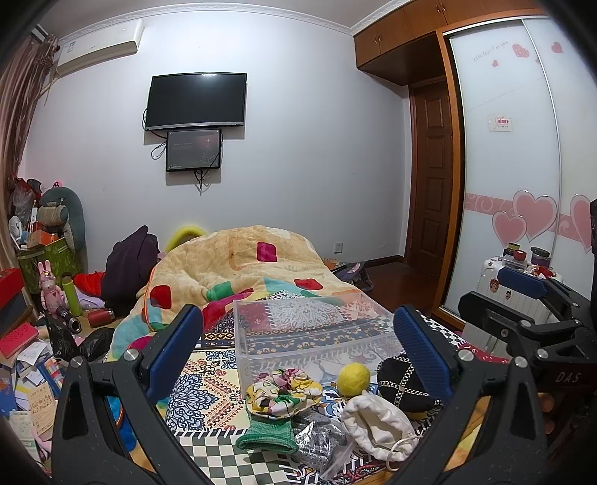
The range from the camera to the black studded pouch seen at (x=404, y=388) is 0.202 metres.
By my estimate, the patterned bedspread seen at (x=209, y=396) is 0.237 metres from the camera.
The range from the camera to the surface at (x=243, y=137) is 1.540 metres.
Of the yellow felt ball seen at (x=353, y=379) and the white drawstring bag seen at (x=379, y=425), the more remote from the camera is the yellow felt ball.
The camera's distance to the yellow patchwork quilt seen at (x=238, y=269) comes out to 0.832 metres.
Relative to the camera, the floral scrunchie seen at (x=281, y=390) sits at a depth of 0.217 metres.
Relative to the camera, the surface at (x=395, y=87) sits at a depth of 1.939 metres.
